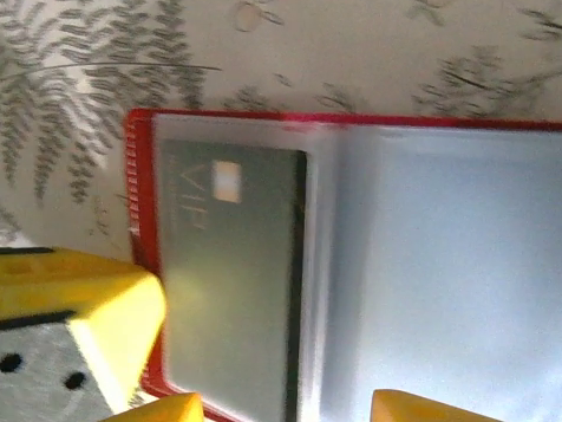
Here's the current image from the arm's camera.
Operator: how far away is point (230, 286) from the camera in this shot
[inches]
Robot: about 5.7 inches
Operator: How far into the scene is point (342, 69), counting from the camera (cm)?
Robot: about 12.4 centimetres
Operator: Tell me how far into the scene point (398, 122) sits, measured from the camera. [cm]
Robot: about 11.9 centimetres
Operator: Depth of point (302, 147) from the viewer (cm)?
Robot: about 13.0 centimetres
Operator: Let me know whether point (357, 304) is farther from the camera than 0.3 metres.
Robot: no
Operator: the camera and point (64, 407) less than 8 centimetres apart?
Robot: no
